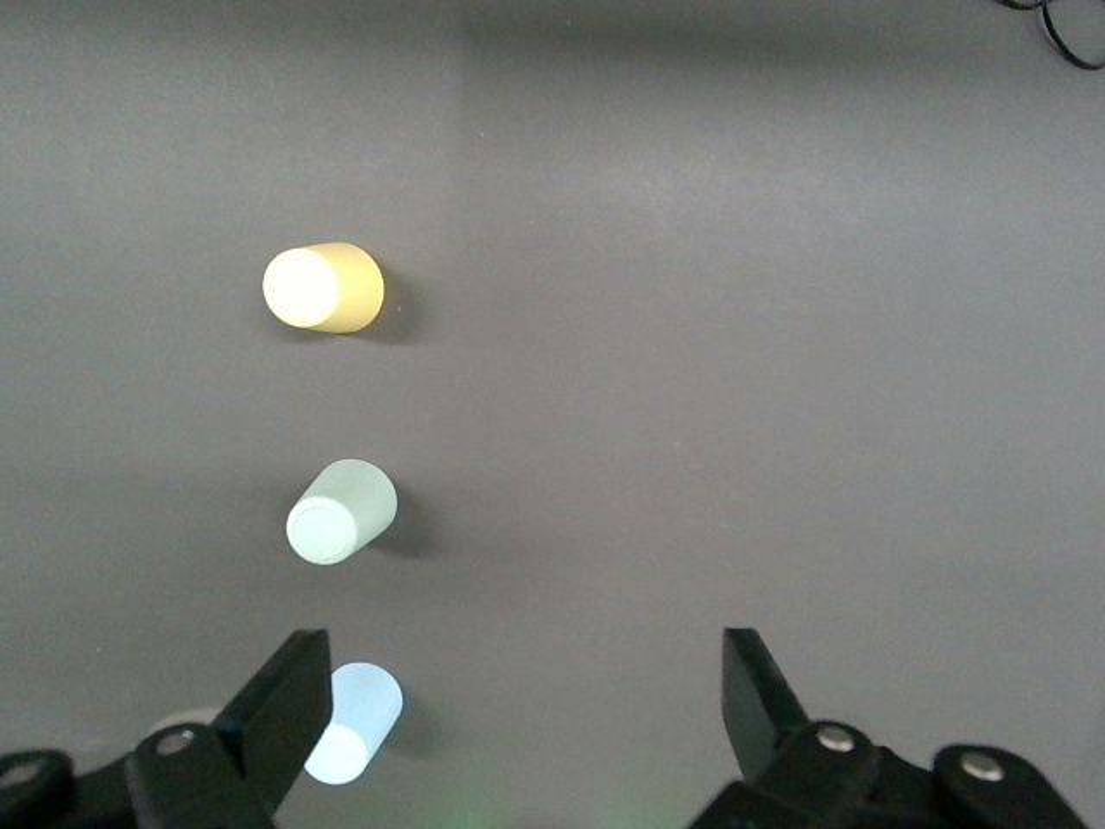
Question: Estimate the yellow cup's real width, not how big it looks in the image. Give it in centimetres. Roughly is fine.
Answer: roughly 7 cm

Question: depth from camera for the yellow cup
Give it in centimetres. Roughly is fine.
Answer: roughly 49 cm

